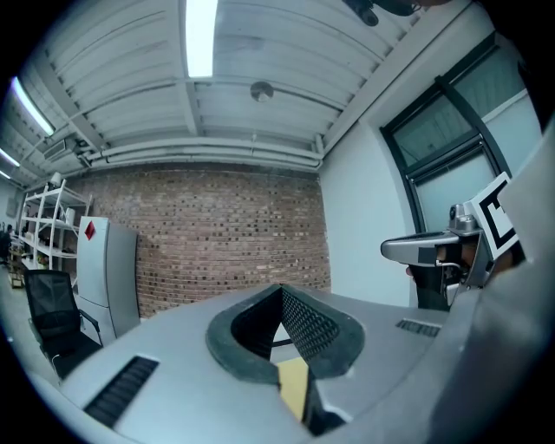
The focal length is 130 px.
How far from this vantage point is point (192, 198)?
1458mm

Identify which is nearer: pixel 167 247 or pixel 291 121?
pixel 167 247

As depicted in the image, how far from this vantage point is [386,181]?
991 mm

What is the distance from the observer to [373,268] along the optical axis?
3.649 ft

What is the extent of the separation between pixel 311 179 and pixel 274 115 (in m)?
1.094

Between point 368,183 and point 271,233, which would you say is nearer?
point 368,183

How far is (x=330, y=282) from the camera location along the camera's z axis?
68.09 inches

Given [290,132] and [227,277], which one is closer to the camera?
[227,277]

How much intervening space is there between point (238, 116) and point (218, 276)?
1.936m

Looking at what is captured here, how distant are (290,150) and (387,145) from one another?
1.144 m

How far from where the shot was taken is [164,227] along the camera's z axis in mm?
1283

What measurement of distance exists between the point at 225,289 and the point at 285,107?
224.4cm

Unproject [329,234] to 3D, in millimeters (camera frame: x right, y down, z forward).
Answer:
(735, 201, 1846)

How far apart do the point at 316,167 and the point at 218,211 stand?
1535 mm

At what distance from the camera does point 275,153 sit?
62.50 inches

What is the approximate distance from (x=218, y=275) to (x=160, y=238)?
83.0 centimetres

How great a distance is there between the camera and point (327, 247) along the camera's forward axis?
1.835 m

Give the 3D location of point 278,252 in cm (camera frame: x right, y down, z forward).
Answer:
(-0.3, 40.3, 162.3)

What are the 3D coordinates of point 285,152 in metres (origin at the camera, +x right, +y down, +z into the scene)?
(0.088, -0.903, 1.596)

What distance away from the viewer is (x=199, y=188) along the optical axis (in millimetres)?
1509

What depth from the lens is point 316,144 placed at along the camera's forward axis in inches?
68.17
